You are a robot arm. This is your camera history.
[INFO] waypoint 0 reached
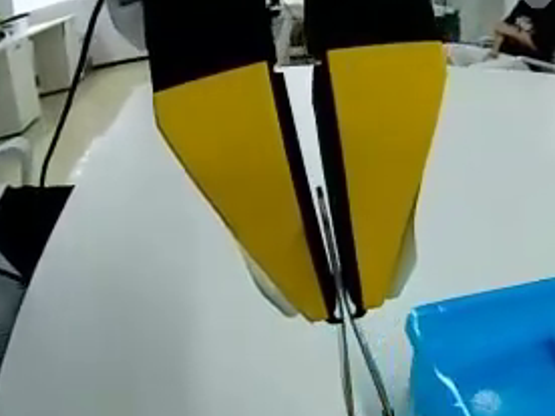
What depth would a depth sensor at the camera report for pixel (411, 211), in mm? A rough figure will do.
70 mm

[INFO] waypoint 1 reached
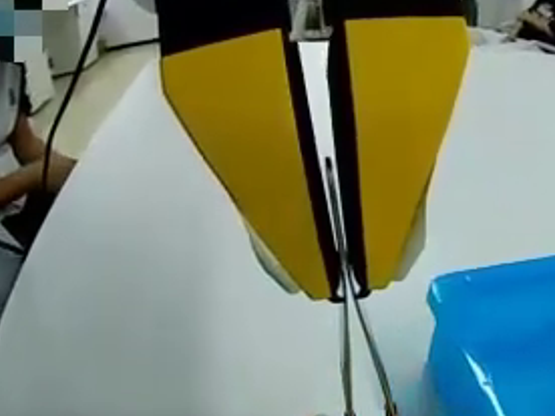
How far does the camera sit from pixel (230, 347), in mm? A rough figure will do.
215 mm

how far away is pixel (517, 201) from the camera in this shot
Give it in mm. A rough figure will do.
303 mm

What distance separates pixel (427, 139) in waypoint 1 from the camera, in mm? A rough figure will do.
64 mm

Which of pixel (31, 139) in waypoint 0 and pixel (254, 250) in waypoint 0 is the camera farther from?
pixel (31, 139) in waypoint 0

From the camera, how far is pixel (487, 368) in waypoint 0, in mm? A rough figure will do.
206 mm

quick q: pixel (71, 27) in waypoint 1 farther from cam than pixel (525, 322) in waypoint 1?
yes

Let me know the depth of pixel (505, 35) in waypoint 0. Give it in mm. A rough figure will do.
2001 mm

